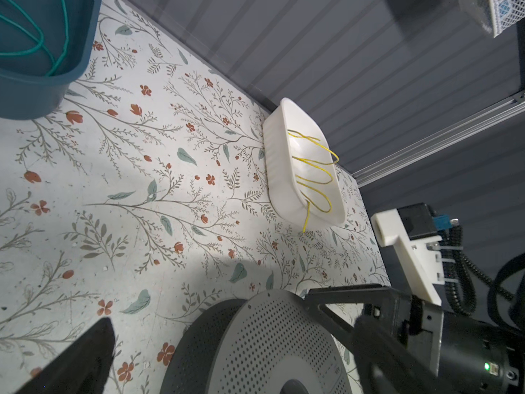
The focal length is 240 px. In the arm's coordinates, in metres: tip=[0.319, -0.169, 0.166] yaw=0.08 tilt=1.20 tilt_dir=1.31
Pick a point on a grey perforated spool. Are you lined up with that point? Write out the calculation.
Grey perforated spool: pixel (277, 348)
Going straight down, the gripper lands at: (103, 355)
Gap right in the image ≈ 0.128 m
Gap up in the image ≈ 0.006 m
Image right, in the arm's axes = (cos(yaw), sin(yaw)) = (cos(0.08), sin(0.08)) = (0.997, 0.080)
Image up, in the arm's axes = (-sin(yaw), cos(yaw)) = (-0.080, 0.997)
Move = gap right × image right + gap up × image up = 0.128 × (0.997, 0.080) + 0.006 × (-0.080, 0.997) = (0.127, 0.016) m
Goal = tip + move = (0.319, -0.169) + (0.127, 0.016) = (0.446, -0.153) m
Distance to move = √(0.127² + 0.016²) = 0.128 m
Lined up (within 0.02 m)? 0.128 ≥ 0.02, so no
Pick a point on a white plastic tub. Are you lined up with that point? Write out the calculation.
White plastic tub: pixel (281, 121)
Going straight down, the gripper lands at: (103, 355)
Gap right in the image ≈ 0.190 m
Gap up in the image ≈ 0.336 m
Image right, in the arm's axes = (cos(yaw), sin(yaw)) = (cos(0.08), sin(0.08)) = (0.997, 0.080)
Image up, in the arm's axes = (-sin(yaw), cos(yaw)) = (-0.080, 0.997)
Move = gap right × image right + gap up × image up = 0.190 × (0.997, 0.080) + 0.336 × (-0.080, 0.997) = (0.163, 0.350) m
Goal = tip + move = (0.319, -0.169) + (0.163, 0.350) = (0.482, 0.181) m
Distance to move = √(0.163² + 0.350²) = 0.386 m
Lined up (within 0.02 m)? 0.386 ≥ 0.02, so no
